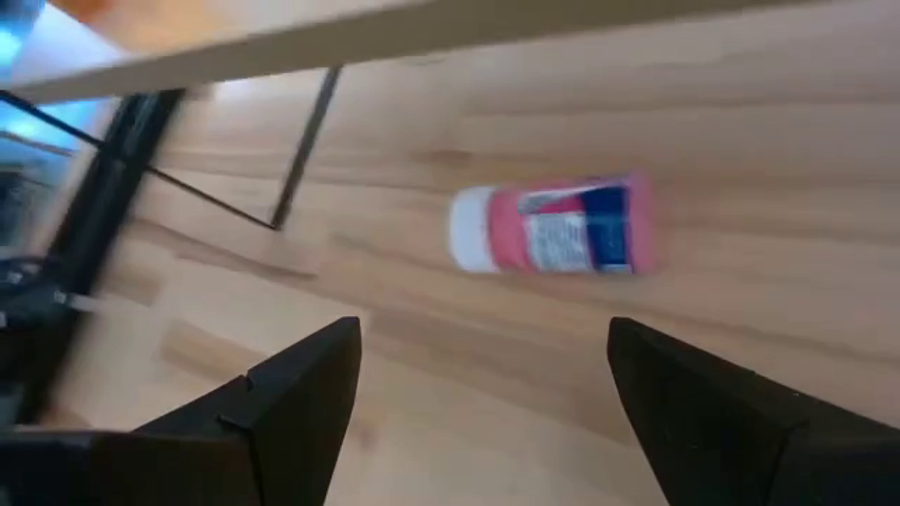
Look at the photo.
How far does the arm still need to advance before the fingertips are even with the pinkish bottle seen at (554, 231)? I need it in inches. 3.0
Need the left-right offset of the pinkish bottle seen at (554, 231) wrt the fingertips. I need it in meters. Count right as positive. +0.032
